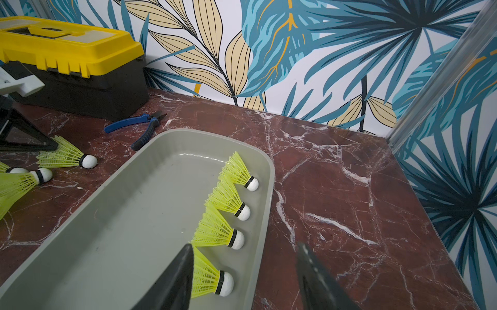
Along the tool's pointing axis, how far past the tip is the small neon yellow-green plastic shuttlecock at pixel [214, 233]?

121 mm

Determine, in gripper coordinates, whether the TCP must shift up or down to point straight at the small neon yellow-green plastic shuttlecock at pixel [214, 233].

down

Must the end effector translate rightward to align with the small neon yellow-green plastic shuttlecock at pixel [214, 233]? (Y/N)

N

